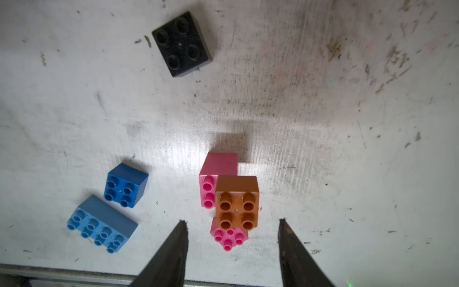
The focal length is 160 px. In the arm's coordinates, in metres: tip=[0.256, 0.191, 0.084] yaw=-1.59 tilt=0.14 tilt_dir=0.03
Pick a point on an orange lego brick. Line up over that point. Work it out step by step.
Orange lego brick: at (236, 189)
Where the gripper would land: (234, 205)
Gap right in the image ≈ 0.002 m
Gap up in the image ≈ 0.010 m
Image right, in the arm's axes = (cos(yaw), sin(yaw)) = (cos(-1.59), sin(-1.59)) = (-0.019, -1.000)
Image up, in the arm's axes = (-sin(yaw), cos(yaw)) = (1.000, -0.019)
Move = gap right * image right + gap up * image up = 0.002 * (-0.019, -1.000) + 0.010 * (1.000, -0.019) = (0.010, -0.002) m
Goal = tip + move = (0.256, 0.191) + (0.010, -0.002) = (0.266, 0.189) m
Distance to move = sqrt(0.010^2 + (-0.002)^2) = 0.010 m
Already lined up (within 0.02 m)? 0.010 < 0.02, so yes
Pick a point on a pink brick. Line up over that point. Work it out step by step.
Pink brick: at (232, 237)
Where the gripper would land: (234, 205)
Gap right in the image ≈ -0.003 m
Gap up in the image ≈ -0.075 m
Image right, in the arm's axes = (cos(yaw), sin(yaw)) = (cos(-1.59), sin(-1.59)) = (-0.019, -1.000)
Image up, in the arm's axes = (-sin(yaw), cos(yaw)) = (1.000, -0.019)
Move = gap right * image right + gap up * image up = -0.003 * (-0.019, -1.000) + (-0.075) * (1.000, -0.019) = (-0.075, 0.004) m
Goal = tip + move = (0.256, 0.191) + (-0.075, 0.004) = (0.181, 0.195) m
Distance to move = sqrt((-0.075)^2 + 0.004^2) = 0.075 m
Already lined up (within 0.02 m)? 0.075 >= 0.02, so no
